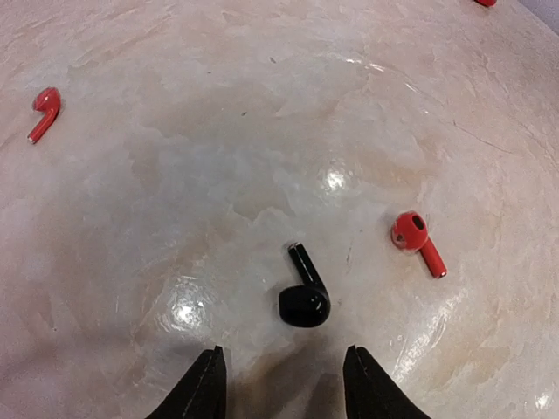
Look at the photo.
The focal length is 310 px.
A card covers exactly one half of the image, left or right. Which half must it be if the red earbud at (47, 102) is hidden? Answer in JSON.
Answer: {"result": "left"}
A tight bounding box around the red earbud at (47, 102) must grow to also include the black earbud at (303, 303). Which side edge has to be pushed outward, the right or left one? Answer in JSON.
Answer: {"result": "right"}
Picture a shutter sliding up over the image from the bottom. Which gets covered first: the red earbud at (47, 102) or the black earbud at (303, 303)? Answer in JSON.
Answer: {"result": "the black earbud"}
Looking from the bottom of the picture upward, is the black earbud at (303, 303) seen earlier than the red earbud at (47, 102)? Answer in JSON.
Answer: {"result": "yes"}
